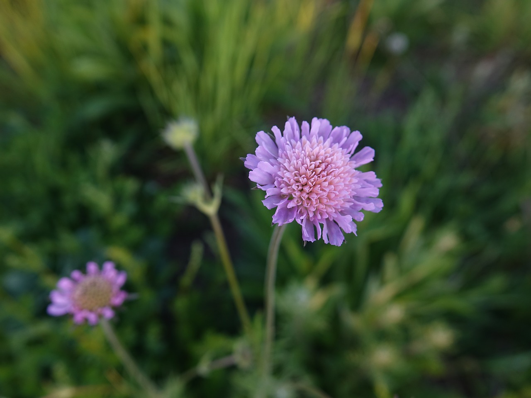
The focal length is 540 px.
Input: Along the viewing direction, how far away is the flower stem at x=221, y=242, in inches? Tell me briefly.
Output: The depth is 6.9 inches.
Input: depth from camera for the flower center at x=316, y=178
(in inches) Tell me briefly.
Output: Estimated at 5.1 inches.
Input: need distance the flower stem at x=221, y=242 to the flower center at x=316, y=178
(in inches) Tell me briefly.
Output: approx 2.2 inches
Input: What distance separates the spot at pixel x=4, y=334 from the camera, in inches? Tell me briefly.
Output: 9.7 inches.
